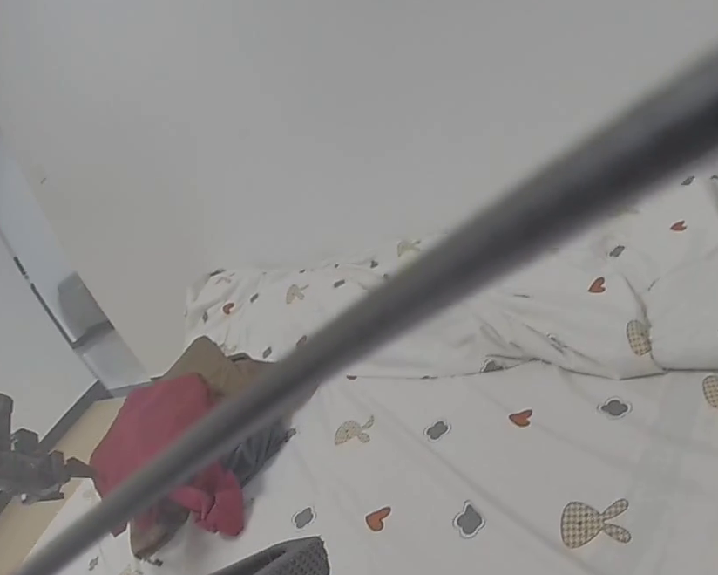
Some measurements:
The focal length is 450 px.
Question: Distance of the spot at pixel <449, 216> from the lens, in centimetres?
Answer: Approx. 126.1 cm

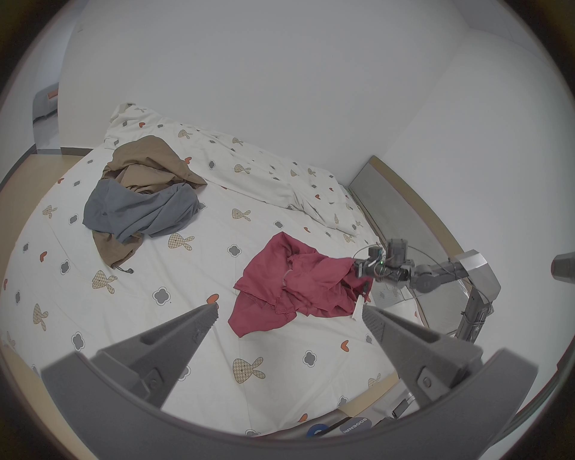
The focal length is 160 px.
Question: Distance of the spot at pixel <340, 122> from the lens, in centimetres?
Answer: Approx. 100.8 cm

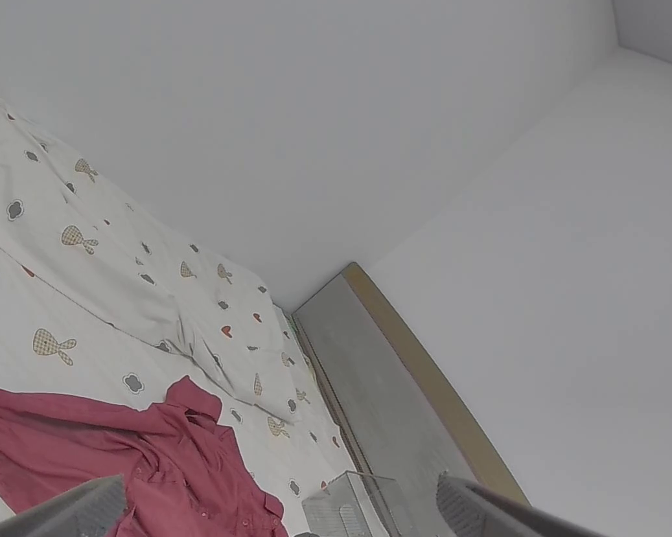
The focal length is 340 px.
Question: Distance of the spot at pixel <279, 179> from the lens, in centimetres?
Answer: Approx. 123.7 cm

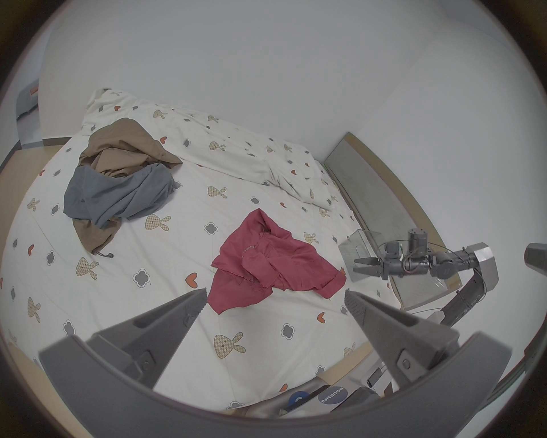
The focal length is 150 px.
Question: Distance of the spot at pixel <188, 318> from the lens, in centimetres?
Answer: Approx. 7.1 cm

